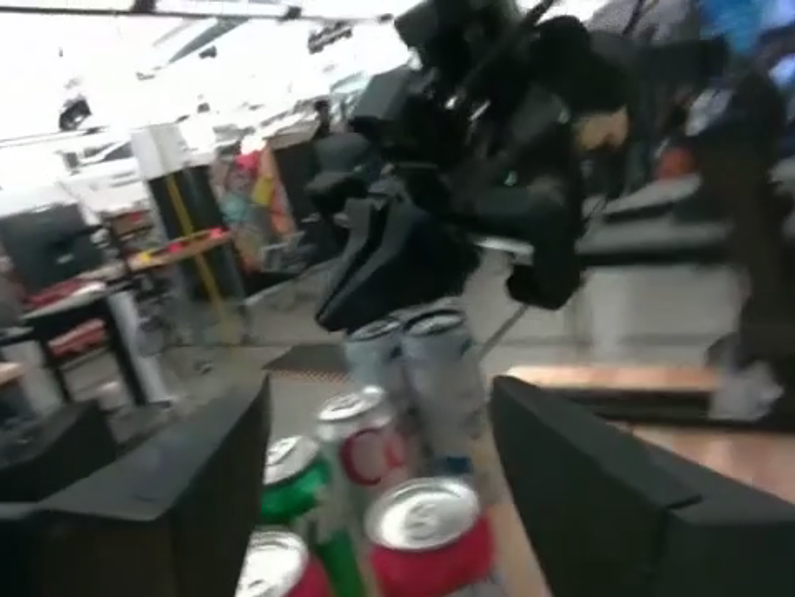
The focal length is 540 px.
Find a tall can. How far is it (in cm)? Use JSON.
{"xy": [424, 523], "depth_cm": 25.5}
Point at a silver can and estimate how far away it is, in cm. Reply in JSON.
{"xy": [358, 436], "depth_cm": 38.0}
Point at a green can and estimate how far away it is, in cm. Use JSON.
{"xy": [300, 503], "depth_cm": 32.8}
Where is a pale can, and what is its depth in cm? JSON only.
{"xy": [373, 340], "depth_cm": 43.5}
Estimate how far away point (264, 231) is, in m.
5.589
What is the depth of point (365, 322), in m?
0.296
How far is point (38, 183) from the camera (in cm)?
468.1
